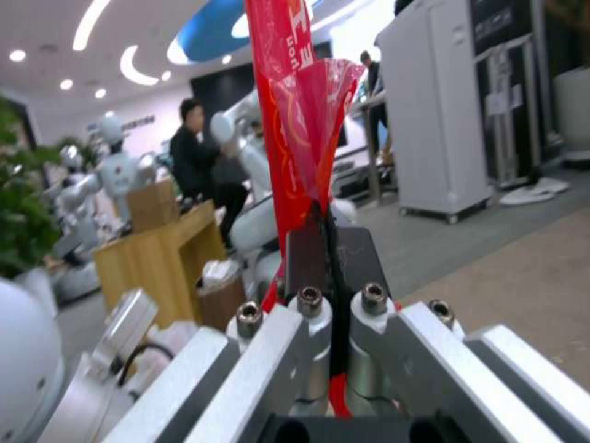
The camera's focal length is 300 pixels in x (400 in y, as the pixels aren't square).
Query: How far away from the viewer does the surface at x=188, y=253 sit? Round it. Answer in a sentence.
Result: As far as I can tell, the surface at x=188, y=253 is 5 feet from the camera.
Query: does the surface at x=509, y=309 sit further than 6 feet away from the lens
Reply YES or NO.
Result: NO
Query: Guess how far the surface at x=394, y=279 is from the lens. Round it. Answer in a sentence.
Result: Looking through the camera, the surface at x=394, y=279 is about 5 feet away.
